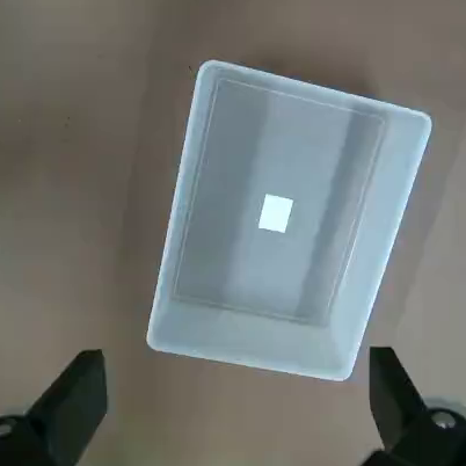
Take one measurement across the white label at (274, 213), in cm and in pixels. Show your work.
Real size: about 4.4 cm
Edges: (271, 229), (279, 197)
Size in the image = sqrt((279 - 271)^2 + (229 - 197)^2) = 33 px
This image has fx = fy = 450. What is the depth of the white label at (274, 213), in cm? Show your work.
Distance = focal length * real size / size in the image = 450 * 4.4 / 33 = 60.0 cm
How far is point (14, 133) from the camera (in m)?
0.532
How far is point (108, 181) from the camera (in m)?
0.553
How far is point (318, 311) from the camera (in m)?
0.616
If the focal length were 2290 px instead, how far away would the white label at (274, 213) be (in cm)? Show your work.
Distance = focal length * real size / size in the image = 2290 * 4.4 / 33 = 305.3 cm
